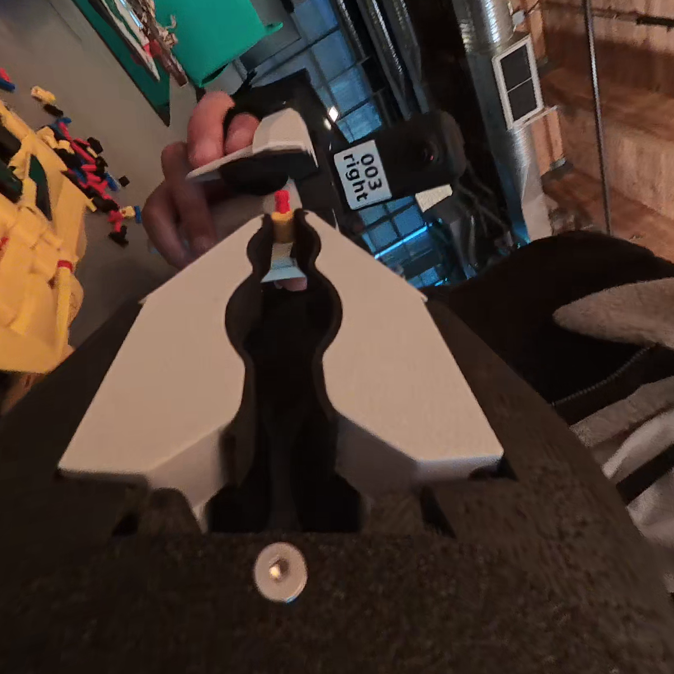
- Compute the norm of the vector from the point at <189, 529> to the point at <432, 517>. Measure in millimetres. Use a full sentence.
- A straight line from the point at <189, 529> to the point at <432, 517> would be 32 mm long.
- How far is the point at <185, 198> from the point at <624, 95>? Measure in millimetres. Use a full sentence.
- Measured in 3D, the distance from the point at <185, 198> to the point at <624, 95> is 4508 mm.
- Not the pixel distance, the real one: how far is the point at <130, 625> from the point at <578, 333>? Measure in millimetres. Use a full sentence.
- Going straight from the point at <130, 625> to the point at <578, 333> covers 357 mm.
- Is it the case that the point at <432, 517> lies farther from the camera than the point at <624, 95>?
- No.
- depth from camera for the point at <578, 333>
Measure in millimetres. Use a full sentence.
- From the look of it, the point at <578, 333> is 349 mm from the camera.
- From where the camera stands, is the point at <130, 625> or the point at <52, 342> closer? Use a full sentence.
- Looking at the point at <130, 625> and the point at <52, 342>, what sits nearer the lens is the point at <130, 625>.
- Say the depth of the point at <185, 198>. Measure in millimetres. Use a full sentence.
- The camera sees the point at <185, 198> at a depth of 222 mm.
